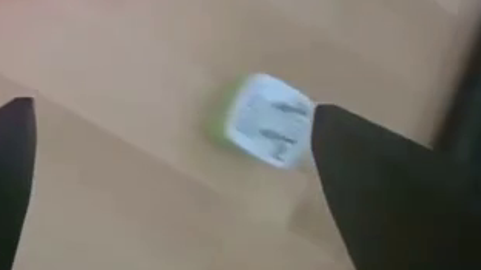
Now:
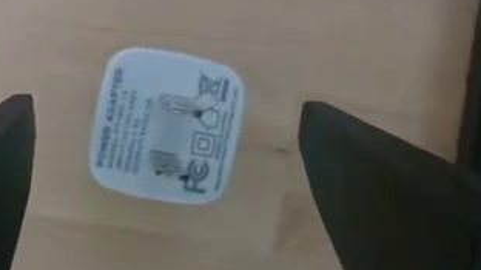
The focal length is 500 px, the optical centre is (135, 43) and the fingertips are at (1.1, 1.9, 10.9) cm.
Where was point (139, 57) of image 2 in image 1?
[264, 78]
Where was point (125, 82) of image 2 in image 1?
[254, 89]
